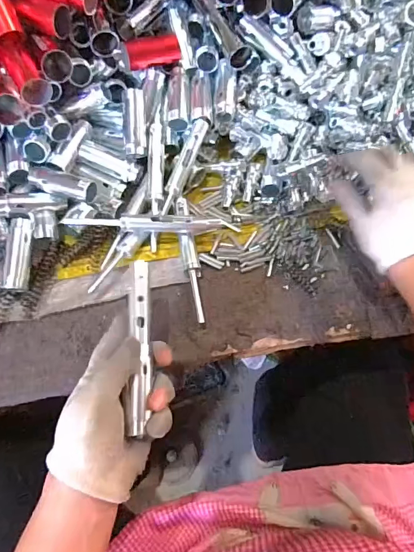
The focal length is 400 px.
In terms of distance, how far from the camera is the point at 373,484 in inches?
18.33

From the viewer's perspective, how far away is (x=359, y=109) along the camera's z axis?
45.9 centimetres

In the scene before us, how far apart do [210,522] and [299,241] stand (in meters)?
0.344

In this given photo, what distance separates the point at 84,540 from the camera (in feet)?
0.889

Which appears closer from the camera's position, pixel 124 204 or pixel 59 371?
pixel 59 371

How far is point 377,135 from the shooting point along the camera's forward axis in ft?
1.486

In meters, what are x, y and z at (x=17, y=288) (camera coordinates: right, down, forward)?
(-0.181, 0.012, 0.382)

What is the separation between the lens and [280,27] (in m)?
0.449

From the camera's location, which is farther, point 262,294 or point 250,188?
point 250,188

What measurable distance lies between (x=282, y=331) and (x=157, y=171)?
0.707 ft

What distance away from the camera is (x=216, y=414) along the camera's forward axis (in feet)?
3.034

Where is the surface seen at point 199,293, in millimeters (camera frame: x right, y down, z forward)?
(-7, 18, 413)

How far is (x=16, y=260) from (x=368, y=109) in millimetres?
417

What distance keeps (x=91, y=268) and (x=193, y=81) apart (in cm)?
24.2

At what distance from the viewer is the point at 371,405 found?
625 mm

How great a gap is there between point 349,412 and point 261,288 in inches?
14.13

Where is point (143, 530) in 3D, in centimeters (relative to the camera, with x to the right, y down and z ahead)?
(-7.2, 28.8, 45.4)

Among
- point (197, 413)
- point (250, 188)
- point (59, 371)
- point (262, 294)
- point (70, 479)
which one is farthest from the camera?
point (197, 413)

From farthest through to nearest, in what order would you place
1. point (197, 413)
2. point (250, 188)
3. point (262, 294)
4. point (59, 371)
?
point (197, 413) → point (250, 188) → point (262, 294) → point (59, 371)

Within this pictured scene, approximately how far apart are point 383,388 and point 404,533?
0.202 metres

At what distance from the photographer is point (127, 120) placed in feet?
1.408

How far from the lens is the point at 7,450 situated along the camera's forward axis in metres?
0.499

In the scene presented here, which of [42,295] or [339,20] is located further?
[339,20]
